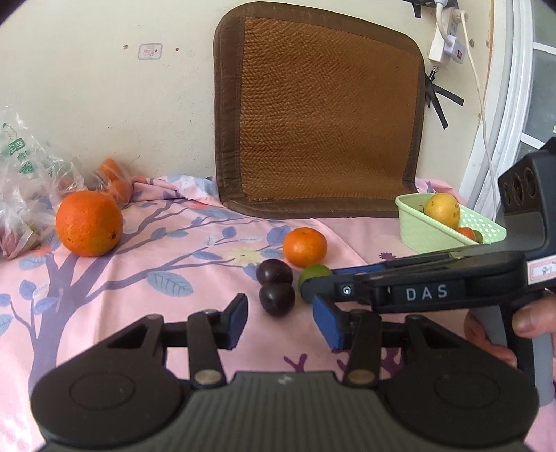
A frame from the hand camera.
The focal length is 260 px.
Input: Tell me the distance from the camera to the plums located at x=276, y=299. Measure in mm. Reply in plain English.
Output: The plums located at x=276, y=299 are at a depth of 177 millimeters.
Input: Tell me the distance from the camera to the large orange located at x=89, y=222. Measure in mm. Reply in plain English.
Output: The large orange located at x=89, y=222 is at a depth of 180 millimeters.
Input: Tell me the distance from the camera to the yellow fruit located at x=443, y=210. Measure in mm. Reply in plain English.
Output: The yellow fruit located at x=443, y=210 is at a depth of 339 millimeters.
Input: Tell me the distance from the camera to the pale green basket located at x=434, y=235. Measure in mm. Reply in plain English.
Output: The pale green basket located at x=434, y=235 is at a depth of 274 millimeters.
